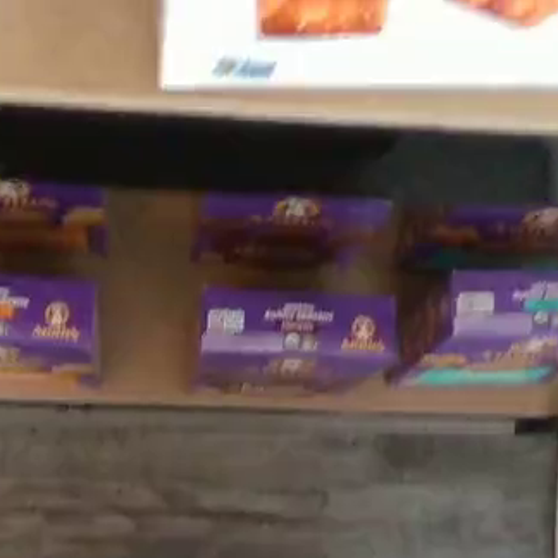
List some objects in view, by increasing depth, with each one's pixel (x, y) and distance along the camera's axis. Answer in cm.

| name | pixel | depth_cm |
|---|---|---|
| purple snack box | [264, 341] | 72.5 |
| purple snack box | [288, 231] | 82.7 |

